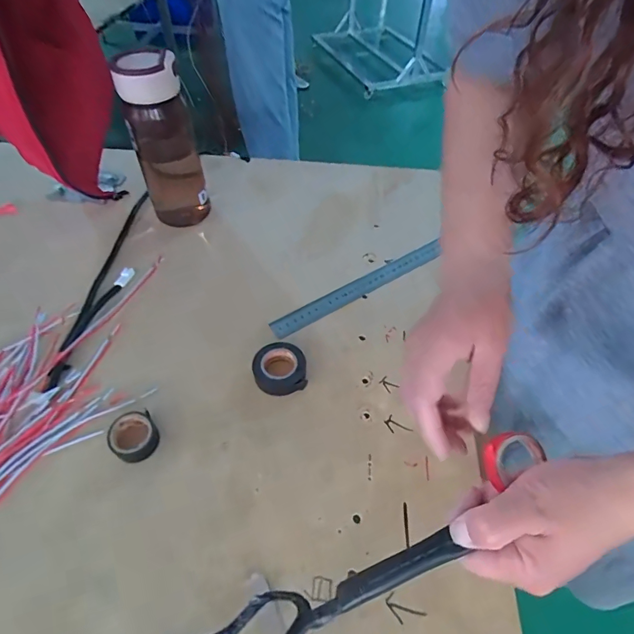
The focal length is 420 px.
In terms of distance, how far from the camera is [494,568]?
9.16 inches

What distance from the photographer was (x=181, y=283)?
1.715 ft

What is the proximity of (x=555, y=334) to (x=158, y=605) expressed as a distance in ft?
1.358

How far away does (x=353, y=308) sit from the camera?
0.500 meters

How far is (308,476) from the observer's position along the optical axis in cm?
37.7

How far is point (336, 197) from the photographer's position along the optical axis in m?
0.609

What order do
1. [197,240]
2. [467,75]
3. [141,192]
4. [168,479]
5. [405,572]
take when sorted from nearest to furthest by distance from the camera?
[405,572] < [467,75] < [168,479] < [197,240] < [141,192]

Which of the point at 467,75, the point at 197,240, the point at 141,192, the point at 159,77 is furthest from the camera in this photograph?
the point at 141,192

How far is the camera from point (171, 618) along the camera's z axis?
1.007 ft

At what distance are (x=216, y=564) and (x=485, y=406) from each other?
9.55 inches

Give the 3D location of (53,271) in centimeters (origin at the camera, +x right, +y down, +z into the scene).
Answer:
(-33.1, -5.7, 52.5)

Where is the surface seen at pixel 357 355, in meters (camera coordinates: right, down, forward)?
(0.044, 0.042, 0.459)

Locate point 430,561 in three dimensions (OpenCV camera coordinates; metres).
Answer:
(0.065, 0.140, 0.238)

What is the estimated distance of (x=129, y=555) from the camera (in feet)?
1.097

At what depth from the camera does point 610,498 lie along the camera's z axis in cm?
22.1

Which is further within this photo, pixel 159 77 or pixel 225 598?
pixel 159 77

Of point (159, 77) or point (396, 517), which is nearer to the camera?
point (396, 517)

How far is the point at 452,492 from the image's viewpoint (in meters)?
0.364

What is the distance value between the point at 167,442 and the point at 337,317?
22.5cm

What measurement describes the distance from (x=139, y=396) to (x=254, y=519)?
0.168 metres

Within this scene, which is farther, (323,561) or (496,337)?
(323,561)

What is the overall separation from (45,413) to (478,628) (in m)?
0.415

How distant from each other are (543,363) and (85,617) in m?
0.455
